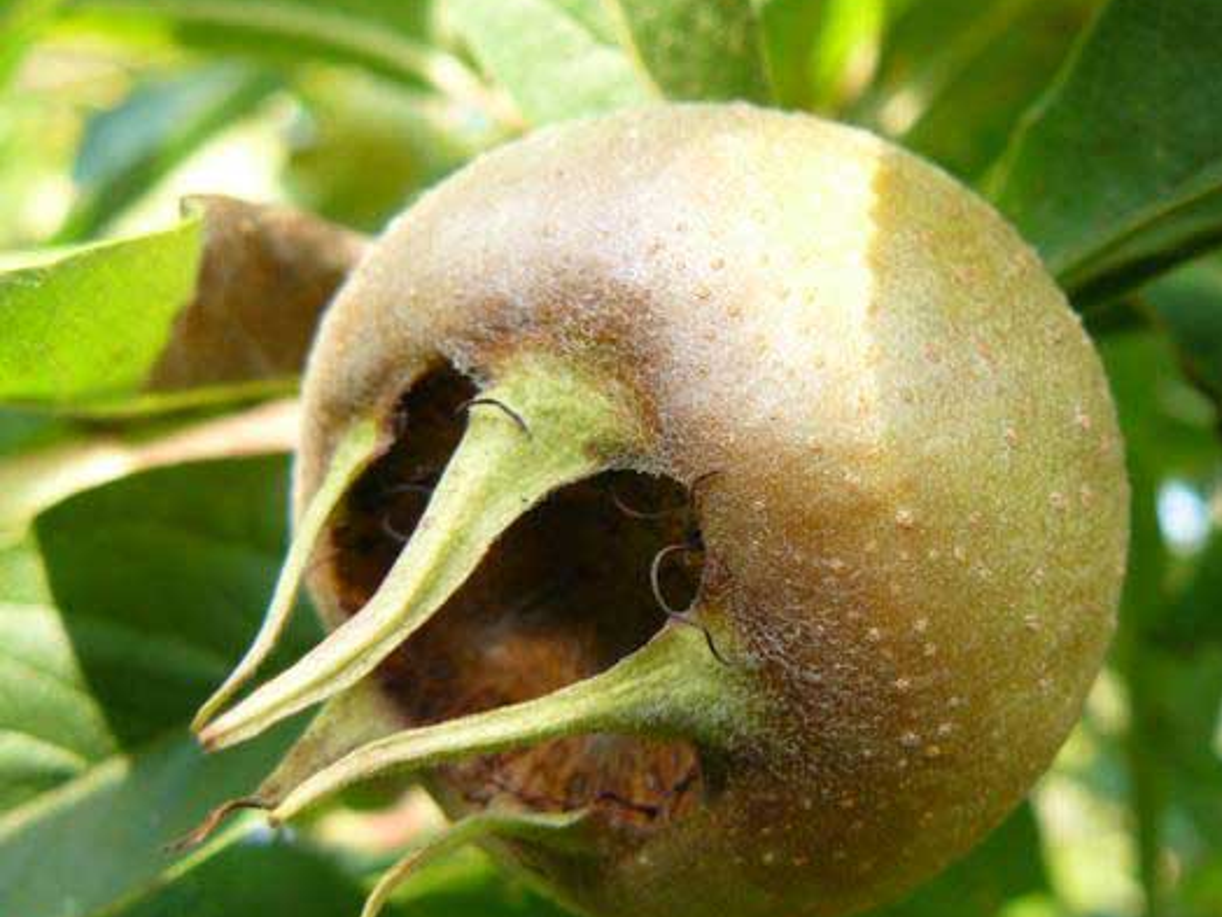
| depth at the green and brown fruit at 768,498 | 11.2 cm |
